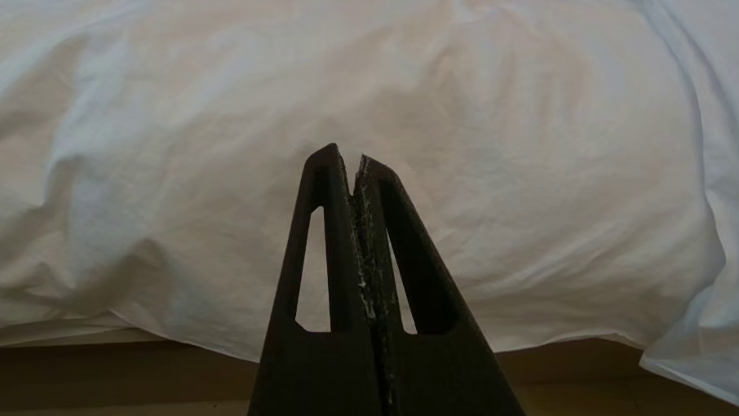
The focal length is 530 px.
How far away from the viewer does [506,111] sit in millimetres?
404

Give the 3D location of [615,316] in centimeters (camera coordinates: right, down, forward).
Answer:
(20.0, 8.9, 45.8)

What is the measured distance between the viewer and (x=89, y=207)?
1.181 ft

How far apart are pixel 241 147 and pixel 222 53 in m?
0.078

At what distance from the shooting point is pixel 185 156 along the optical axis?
13.82 inches

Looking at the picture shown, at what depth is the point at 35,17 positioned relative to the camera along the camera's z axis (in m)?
0.381

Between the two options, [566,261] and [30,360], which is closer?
[566,261]

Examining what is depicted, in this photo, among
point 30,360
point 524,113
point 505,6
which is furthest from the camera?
point 30,360

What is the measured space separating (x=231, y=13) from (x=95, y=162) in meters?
0.156

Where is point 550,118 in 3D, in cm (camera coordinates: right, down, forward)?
(13.3, -6.7, 40.8)

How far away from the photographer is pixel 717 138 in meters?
0.407

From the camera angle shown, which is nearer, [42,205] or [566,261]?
[42,205]

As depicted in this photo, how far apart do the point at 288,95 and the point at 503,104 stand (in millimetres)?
161

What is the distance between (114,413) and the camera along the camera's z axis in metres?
0.772

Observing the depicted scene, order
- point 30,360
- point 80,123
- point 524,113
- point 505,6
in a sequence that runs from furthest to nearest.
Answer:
point 30,360, point 505,6, point 524,113, point 80,123

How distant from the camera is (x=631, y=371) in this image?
2.757 ft

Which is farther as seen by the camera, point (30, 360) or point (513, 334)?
point (30, 360)

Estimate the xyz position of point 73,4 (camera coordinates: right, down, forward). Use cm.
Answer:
(-23.3, -16.1, 39.3)

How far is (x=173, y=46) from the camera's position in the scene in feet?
1.226

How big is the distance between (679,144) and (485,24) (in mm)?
168

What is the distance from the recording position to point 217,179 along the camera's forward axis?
0.356 meters

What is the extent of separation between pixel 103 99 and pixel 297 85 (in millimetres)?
137

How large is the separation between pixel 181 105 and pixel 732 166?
39.2 centimetres
